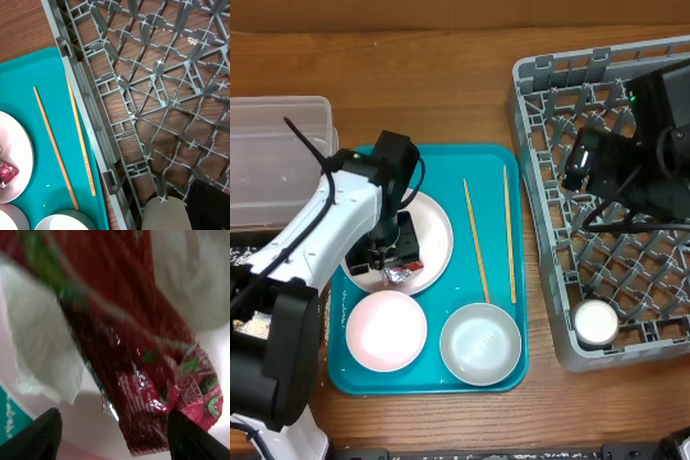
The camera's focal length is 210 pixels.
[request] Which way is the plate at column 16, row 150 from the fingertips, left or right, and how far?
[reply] 6 inches left
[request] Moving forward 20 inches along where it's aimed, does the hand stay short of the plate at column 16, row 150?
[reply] no
